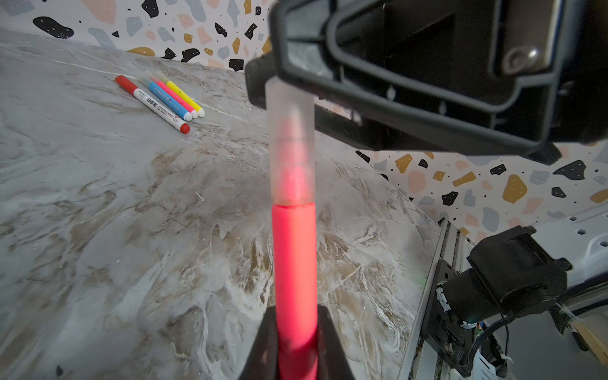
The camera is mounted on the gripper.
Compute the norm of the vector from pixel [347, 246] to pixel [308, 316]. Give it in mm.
roughly 288mm
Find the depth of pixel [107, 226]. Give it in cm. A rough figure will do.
roughly 21cm
